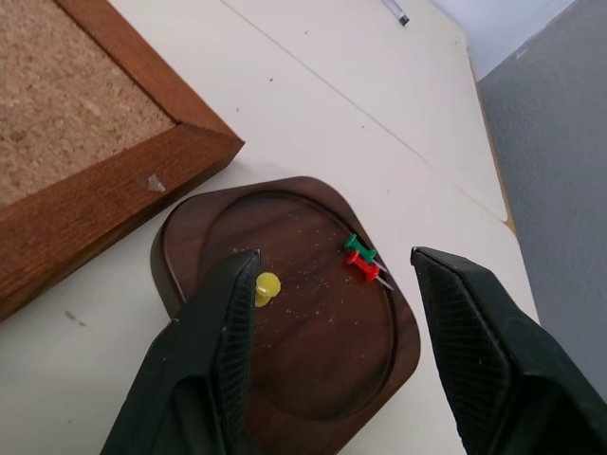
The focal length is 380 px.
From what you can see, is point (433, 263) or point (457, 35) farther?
point (457, 35)

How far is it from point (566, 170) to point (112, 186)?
47.4 cm

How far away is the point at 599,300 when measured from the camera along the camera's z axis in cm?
33.7

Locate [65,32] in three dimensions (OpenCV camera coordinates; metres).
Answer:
(-0.080, -0.067, 0.126)

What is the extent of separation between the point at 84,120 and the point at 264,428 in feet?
0.350

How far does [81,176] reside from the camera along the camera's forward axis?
103mm

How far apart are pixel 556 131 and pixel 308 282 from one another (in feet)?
1.484

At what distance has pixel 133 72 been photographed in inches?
5.21

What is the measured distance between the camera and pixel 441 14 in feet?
1.780

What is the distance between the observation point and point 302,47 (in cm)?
23.9

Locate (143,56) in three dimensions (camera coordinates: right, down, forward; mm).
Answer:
(-58, -65, 138)

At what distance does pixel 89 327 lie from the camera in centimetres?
9.5

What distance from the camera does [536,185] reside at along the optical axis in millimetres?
438

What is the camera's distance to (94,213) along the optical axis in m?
0.099

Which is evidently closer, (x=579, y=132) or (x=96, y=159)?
(x=96, y=159)

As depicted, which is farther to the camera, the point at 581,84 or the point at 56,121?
the point at 581,84

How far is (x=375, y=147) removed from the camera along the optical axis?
236 millimetres

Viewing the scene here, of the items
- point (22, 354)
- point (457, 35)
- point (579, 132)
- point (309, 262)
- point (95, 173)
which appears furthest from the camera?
point (457, 35)

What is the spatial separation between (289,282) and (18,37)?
0.119 meters

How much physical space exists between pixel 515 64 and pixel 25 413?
2.204 feet

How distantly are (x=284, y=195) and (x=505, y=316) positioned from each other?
103 mm

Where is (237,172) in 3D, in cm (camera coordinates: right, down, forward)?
(-2.6, -2.3, 15.9)

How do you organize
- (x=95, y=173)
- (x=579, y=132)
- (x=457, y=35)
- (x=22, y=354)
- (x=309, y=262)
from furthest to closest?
(x=457, y=35)
(x=579, y=132)
(x=309, y=262)
(x=95, y=173)
(x=22, y=354)
